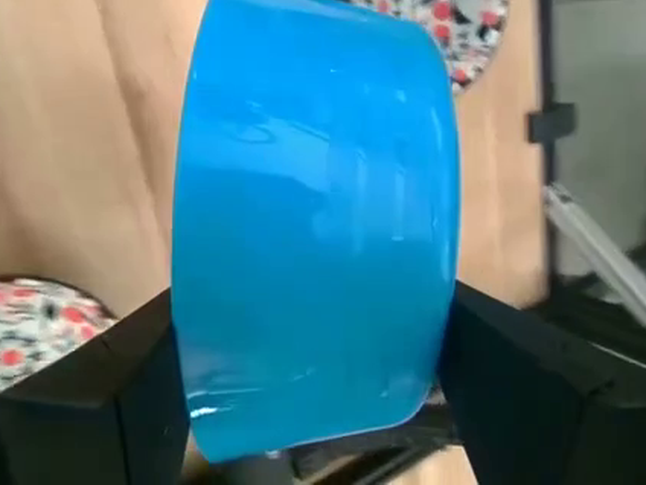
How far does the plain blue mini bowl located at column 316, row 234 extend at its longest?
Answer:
approximately 8.4cm
